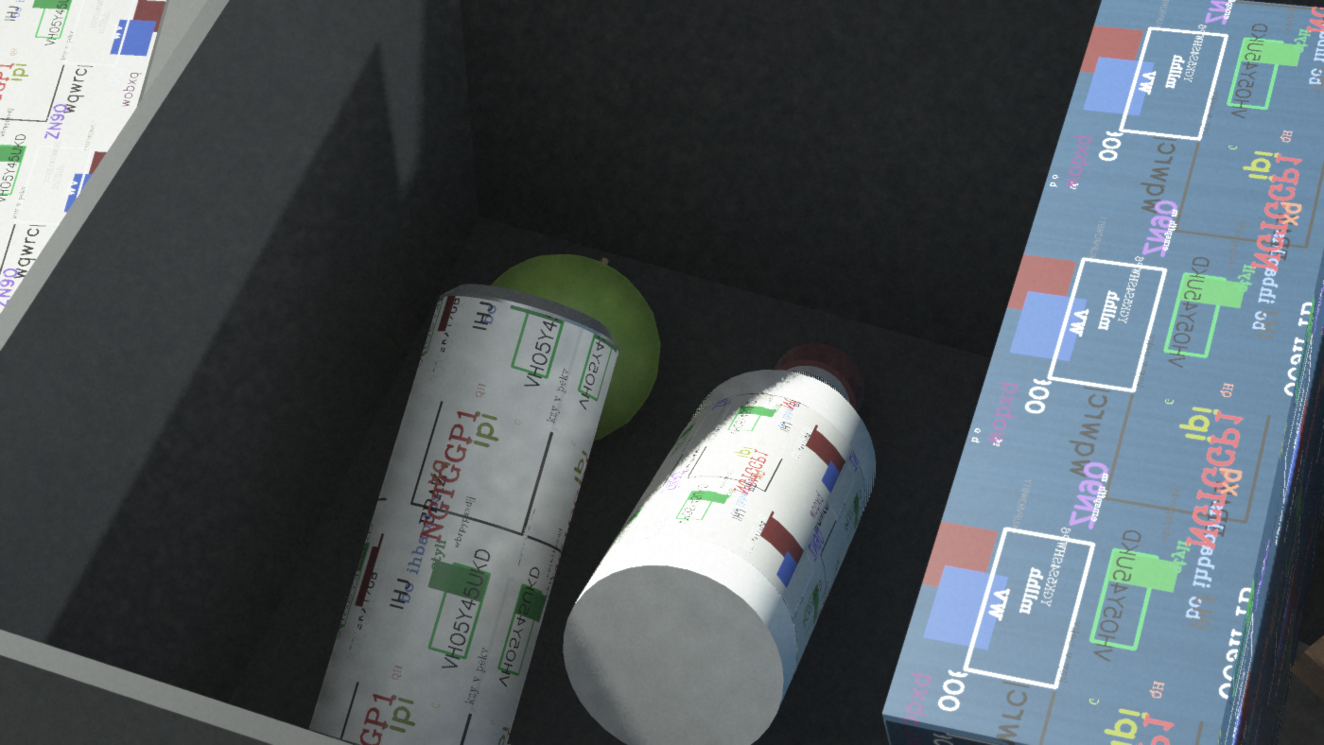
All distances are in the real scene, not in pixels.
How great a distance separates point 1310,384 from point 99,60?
4.720 feet

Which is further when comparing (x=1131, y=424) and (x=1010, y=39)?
(x=1010, y=39)

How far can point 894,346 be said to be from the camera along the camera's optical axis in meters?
0.73

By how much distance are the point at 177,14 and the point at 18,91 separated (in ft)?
3.31

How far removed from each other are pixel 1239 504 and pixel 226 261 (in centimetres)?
25.8

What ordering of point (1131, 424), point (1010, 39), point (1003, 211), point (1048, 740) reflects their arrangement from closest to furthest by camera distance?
point (1048, 740), point (1131, 424), point (1010, 39), point (1003, 211)

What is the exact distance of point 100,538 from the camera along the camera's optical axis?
0.53 m

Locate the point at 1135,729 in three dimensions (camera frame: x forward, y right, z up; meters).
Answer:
(0.423, 0.091, -0.069)

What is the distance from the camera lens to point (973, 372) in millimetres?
724

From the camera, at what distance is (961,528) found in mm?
458

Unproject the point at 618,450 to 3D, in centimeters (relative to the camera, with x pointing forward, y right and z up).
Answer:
(70.4, -1.4, -2.5)

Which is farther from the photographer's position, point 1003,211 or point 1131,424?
point 1003,211

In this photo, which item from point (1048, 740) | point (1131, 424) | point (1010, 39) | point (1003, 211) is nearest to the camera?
point (1048, 740)

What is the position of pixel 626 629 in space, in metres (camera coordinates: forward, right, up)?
(0.555, -0.009, -0.065)

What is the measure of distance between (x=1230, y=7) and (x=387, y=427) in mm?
305

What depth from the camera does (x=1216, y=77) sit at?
1.705ft

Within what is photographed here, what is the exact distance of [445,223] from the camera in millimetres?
726

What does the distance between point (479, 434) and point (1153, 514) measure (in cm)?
20.7

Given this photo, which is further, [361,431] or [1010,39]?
[361,431]

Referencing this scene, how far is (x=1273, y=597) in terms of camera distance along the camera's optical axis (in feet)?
1.64

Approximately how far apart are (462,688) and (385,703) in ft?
0.07

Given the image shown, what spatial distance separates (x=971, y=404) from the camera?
0.72 m

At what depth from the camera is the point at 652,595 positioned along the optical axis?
54.9 cm
